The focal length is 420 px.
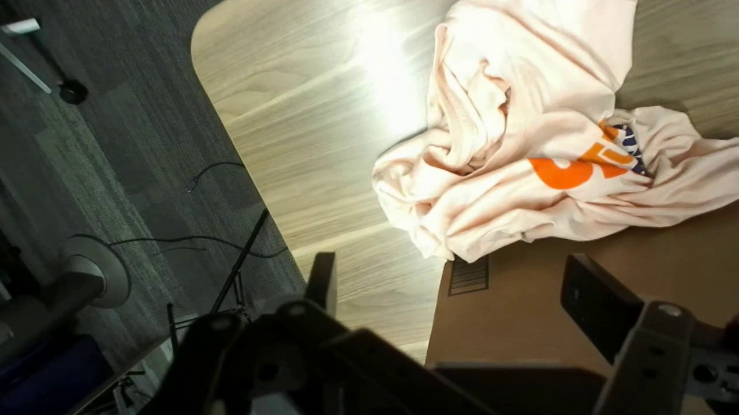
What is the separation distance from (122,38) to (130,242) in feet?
2.383

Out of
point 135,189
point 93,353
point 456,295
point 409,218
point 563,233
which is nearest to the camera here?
point 563,233

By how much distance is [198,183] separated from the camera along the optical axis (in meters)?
1.404

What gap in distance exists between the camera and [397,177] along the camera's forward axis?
16.17 inches

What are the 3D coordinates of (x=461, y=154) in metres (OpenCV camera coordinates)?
(0.079, -0.049, 0.373)

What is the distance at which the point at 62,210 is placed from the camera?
5.288ft

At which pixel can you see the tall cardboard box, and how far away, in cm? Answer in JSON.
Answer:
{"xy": [519, 300], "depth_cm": 32.9}

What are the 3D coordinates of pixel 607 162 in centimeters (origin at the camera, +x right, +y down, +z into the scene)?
(18.6, -3.8, 33.4)

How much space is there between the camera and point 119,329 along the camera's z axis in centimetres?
179.1

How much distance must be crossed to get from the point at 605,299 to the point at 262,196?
1.375 feet

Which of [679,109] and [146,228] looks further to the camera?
[146,228]

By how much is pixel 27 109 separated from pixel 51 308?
706mm

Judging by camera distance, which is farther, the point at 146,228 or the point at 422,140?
the point at 146,228

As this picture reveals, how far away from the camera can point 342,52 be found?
0.414 meters

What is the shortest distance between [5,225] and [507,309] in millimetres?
2123

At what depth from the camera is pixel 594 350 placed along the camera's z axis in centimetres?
25.1

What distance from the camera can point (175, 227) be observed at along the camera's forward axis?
1.502 meters

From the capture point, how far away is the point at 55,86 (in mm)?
1402
